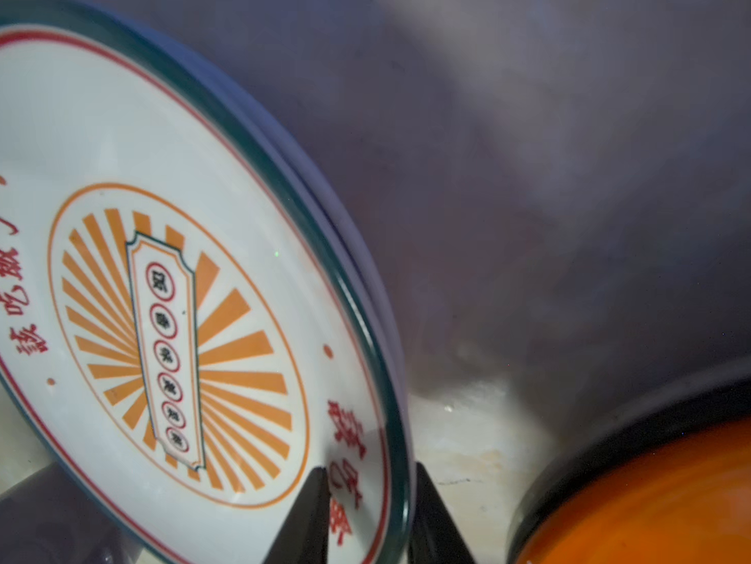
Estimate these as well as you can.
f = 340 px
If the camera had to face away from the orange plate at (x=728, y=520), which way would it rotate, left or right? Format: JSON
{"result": "left"}
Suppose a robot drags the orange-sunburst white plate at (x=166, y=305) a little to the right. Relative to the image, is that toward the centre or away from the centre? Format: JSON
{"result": "toward the centre"}
